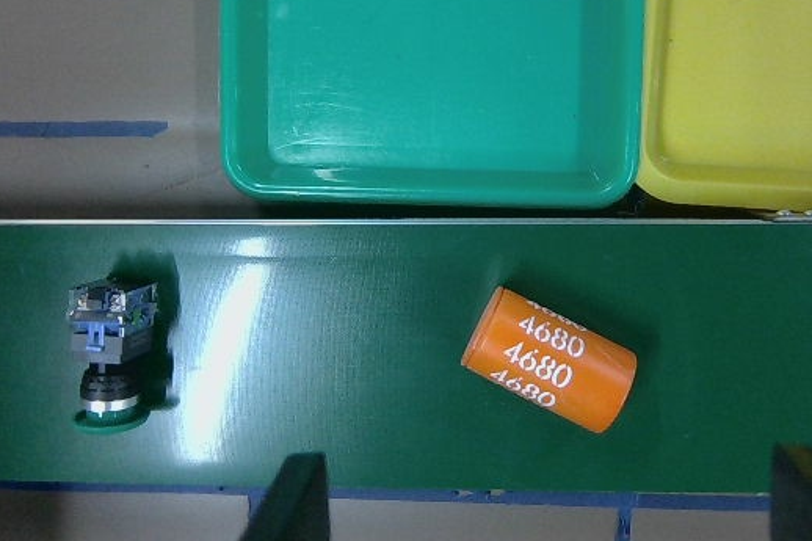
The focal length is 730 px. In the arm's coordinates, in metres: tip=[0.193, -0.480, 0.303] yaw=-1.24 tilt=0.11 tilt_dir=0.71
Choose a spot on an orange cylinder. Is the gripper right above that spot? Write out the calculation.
Orange cylinder: at (524, 347)
Spot straight below the gripper: (532, 307)
Offset right in the picture ≈ -0.005 m
Offset up in the picture ≈ -0.020 m
Picture right, in the arm's axes = (cos(yaw), sin(yaw)) = (cos(-1.24), sin(-1.24)) = (0.325, -0.946)
Picture up, in the arm's axes = (-sin(yaw), cos(yaw)) = (0.946, 0.325)
Move = offset right * picture right + offset up * picture up = -0.005 * (0.325, -0.946) + (-0.020) * (0.946, 0.325) = (-0.021, -0.002) m
Goal = tip + move = (0.193, -0.480) + (-0.021, -0.002) = (0.172, -0.482) m
Distance to move = sqrt((-0.021)^2 + (-0.002)^2) = 0.021 m
Lined up (within 0.02 m)? 0.021 >= 0.02, so no
